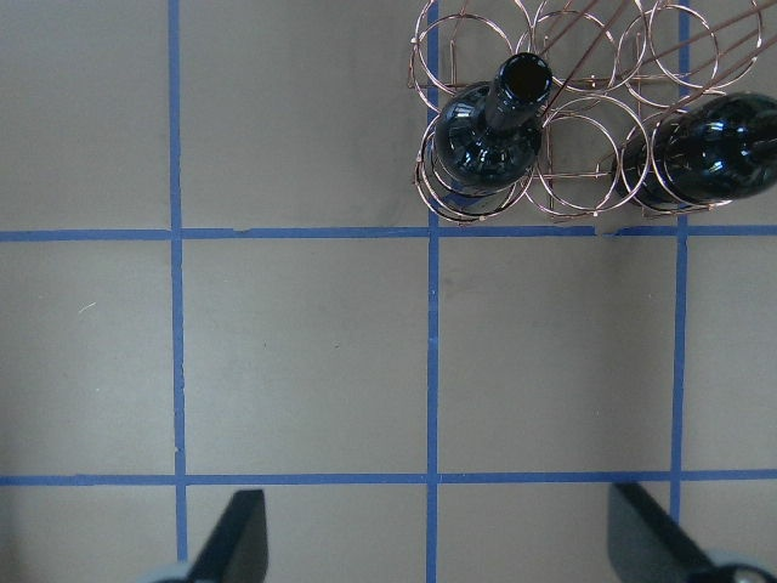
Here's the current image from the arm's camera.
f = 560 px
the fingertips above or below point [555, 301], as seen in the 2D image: Below.
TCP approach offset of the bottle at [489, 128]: 19.3 cm.
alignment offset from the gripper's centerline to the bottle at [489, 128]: Right 4.7 cm; up 14.0 cm.
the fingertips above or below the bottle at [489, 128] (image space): Below.
